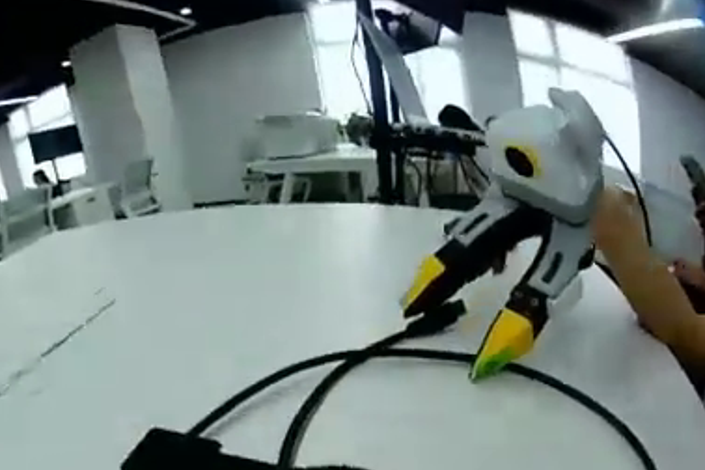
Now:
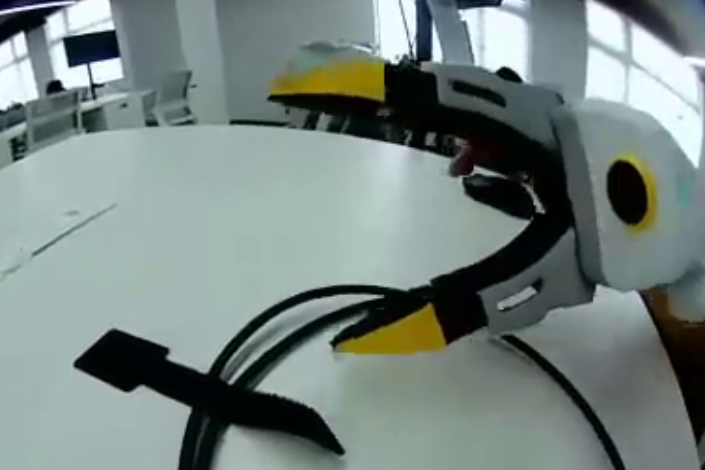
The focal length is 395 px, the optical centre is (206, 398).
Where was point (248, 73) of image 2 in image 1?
[202, 154]
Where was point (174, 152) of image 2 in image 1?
[159, 241]
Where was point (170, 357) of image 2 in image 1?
[223, 449]
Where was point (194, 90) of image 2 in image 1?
[157, 178]
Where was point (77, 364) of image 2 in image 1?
[124, 468]
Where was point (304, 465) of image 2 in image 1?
out of view
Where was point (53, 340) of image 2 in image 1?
[85, 441]
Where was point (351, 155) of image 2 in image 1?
[330, 223]
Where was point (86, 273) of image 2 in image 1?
[105, 372]
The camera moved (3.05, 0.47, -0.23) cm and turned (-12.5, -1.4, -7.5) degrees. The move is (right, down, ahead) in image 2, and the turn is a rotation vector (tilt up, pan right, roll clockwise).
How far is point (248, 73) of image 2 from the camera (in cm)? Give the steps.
Same point in image 1: (202, 154)
Lens distortion: too large to triangulate
Depth ≈ 356.7 cm
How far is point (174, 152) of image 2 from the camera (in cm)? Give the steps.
Same point in image 1: (159, 241)
Lens distortion: too large to triangulate
Depth ≈ 53.8 cm
